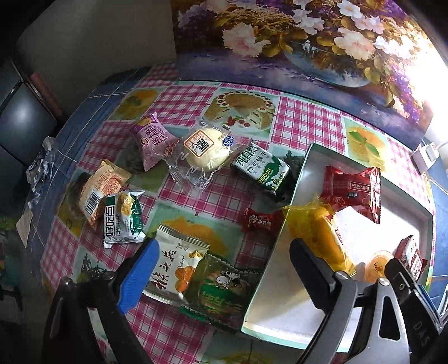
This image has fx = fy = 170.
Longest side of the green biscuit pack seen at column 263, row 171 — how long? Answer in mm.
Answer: 63 mm
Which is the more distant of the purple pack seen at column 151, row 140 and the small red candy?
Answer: the purple pack
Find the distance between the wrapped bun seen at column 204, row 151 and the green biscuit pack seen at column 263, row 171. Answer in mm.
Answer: 72 mm
